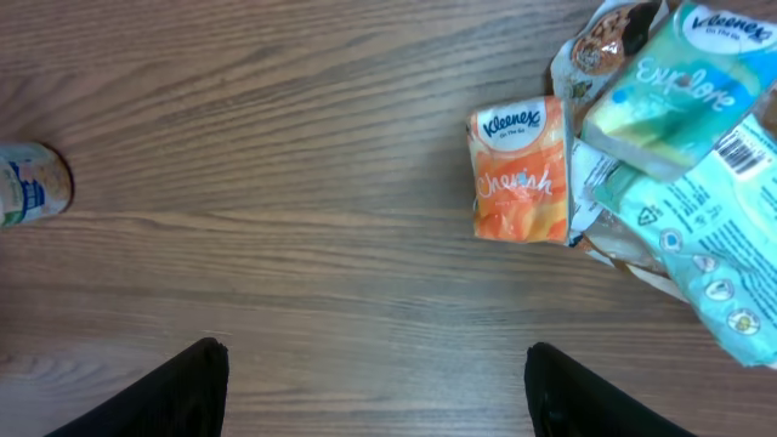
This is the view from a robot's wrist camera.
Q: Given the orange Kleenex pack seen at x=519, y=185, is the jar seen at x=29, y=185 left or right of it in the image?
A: left
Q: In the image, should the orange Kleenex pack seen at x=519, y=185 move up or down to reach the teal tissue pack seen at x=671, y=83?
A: up
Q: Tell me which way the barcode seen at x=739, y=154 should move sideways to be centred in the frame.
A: left
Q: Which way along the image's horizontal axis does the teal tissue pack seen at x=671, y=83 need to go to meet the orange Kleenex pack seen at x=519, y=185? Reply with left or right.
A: left
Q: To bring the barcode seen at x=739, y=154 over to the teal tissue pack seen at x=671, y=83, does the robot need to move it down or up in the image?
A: up
